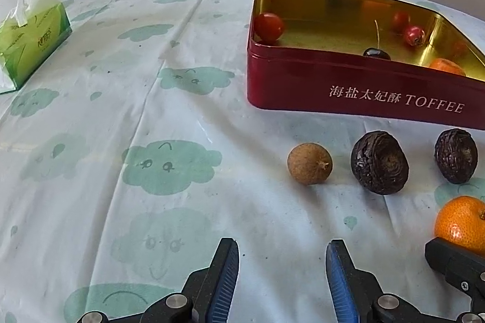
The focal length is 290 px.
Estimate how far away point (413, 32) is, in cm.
29.7
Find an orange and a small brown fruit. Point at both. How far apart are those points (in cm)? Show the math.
Orange: pixel (465, 221), depth ≈ 12.8 cm
Small brown fruit: pixel (308, 162), depth ≈ 15.7 cm
Gap in the image plane ≈ 8.8 cm
Depth gap = 15.7 - 12.8 = 2.9 cm
Total distance = sqrt(gap in the image plane^2 + depth gap^2) = sqrt(8.8^2 + 2.9^2) = 9.3 cm
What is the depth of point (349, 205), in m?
0.16
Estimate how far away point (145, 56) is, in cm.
24.8
